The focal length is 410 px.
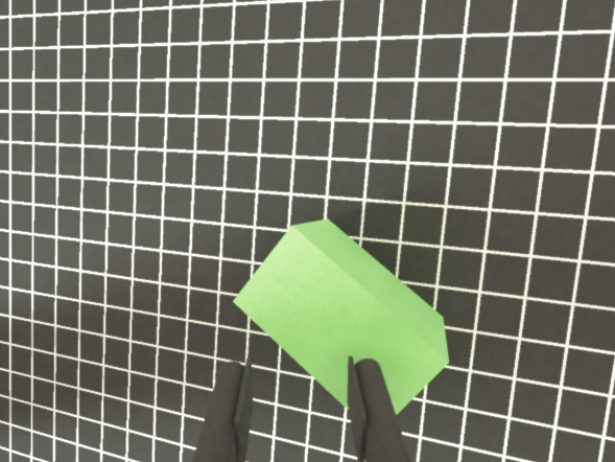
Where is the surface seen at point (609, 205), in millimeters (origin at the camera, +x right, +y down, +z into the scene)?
(128, -11, 175)

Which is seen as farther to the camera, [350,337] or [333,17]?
[333,17]

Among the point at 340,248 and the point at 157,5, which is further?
the point at 157,5

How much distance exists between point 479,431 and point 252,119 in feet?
0.63

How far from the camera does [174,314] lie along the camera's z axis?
0.24 metres

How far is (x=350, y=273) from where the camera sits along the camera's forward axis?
153mm

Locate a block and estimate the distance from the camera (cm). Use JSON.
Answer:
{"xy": [344, 313], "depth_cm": 15.1}

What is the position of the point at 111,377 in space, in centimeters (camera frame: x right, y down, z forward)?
(-12.3, 9.2, 25.6)

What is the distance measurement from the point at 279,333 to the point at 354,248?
5.8cm

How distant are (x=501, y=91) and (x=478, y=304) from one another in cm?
9.7

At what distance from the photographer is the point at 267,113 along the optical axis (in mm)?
215

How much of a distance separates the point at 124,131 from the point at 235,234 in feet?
0.30

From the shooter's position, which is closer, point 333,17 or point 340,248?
point 340,248

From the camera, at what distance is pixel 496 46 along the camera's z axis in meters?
0.18

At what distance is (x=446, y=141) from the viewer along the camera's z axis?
7.55 inches

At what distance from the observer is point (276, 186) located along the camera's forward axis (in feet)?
0.71

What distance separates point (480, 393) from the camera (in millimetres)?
195

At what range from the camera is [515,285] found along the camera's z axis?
0.19 metres
